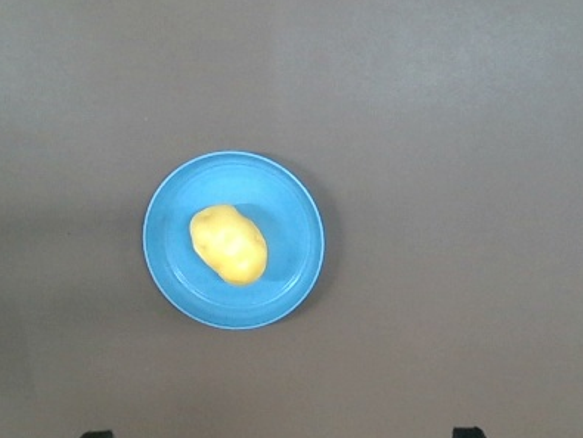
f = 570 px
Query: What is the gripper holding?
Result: Nothing
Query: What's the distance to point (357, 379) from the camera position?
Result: 65.6 cm.
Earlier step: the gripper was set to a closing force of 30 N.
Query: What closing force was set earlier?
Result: The closing force was set to 30 N.
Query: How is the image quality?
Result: The image is slightly soft and grainy, but evenly lit enough to see things clearly.
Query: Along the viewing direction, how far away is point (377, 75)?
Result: 59.8 cm.
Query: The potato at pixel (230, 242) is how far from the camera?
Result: 57.9 cm.
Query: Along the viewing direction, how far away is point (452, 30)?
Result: 58.3 cm.
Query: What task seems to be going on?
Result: It looks like a pick-and-place task, with a yellow potato-like object sitting on a blue plate.
